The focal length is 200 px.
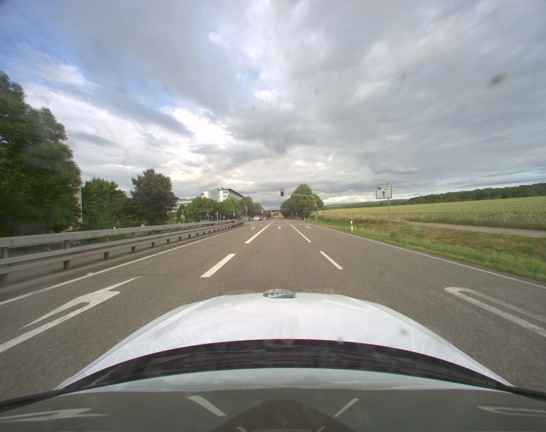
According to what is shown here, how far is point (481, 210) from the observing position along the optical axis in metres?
18.2

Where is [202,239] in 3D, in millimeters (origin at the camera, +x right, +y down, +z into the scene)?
(-5113, 1648, 14043)

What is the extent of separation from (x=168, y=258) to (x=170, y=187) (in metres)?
27.0

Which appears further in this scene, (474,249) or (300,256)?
(474,249)

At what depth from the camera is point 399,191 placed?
44.7 ft

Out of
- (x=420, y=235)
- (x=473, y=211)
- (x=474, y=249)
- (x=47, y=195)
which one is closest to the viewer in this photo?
(x=474, y=249)

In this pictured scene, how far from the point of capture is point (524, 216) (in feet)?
41.1

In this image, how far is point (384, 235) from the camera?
1460 centimetres

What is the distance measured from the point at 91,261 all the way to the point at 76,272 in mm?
1967

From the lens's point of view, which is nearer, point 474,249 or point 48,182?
point 474,249

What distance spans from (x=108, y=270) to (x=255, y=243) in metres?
6.47

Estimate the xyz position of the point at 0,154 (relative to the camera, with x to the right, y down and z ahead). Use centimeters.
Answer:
(-1558, -334, 1154)

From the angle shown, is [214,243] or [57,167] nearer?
[214,243]

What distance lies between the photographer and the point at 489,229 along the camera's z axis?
12599mm

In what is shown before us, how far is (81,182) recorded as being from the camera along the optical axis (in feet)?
56.6

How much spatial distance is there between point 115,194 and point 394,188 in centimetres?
5626

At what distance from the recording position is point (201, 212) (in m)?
76.1

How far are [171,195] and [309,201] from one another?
52153 mm

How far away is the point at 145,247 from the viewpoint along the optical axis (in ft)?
34.2

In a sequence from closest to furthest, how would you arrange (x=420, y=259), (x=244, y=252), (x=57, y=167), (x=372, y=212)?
(x=420, y=259), (x=244, y=252), (x=57, y=167), (x=372, y=212)

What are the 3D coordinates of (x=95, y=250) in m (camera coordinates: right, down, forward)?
(-5.70, 1.10, 6.42)

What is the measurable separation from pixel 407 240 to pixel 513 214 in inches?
354

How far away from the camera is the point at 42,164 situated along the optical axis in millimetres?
13226
